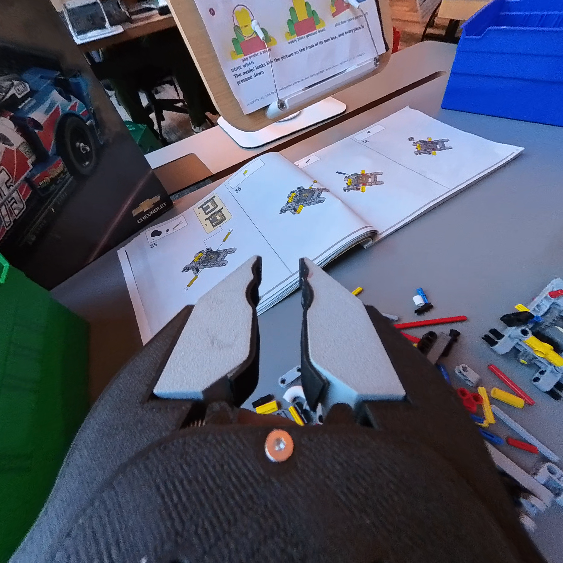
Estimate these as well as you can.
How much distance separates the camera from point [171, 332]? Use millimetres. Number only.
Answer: 82
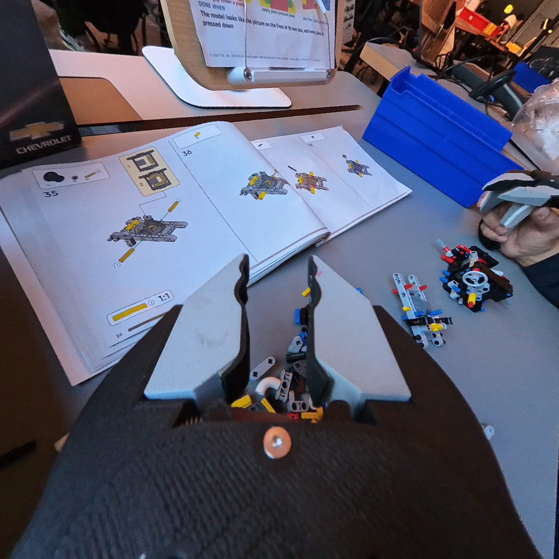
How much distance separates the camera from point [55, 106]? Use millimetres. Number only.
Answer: 210
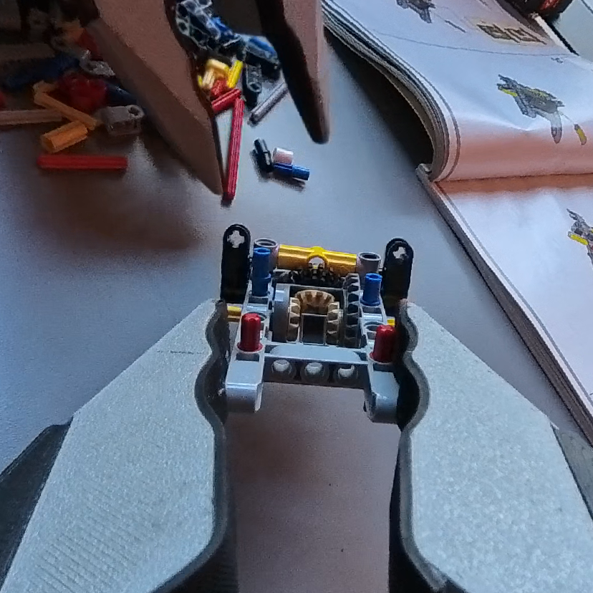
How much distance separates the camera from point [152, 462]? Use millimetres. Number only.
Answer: 85
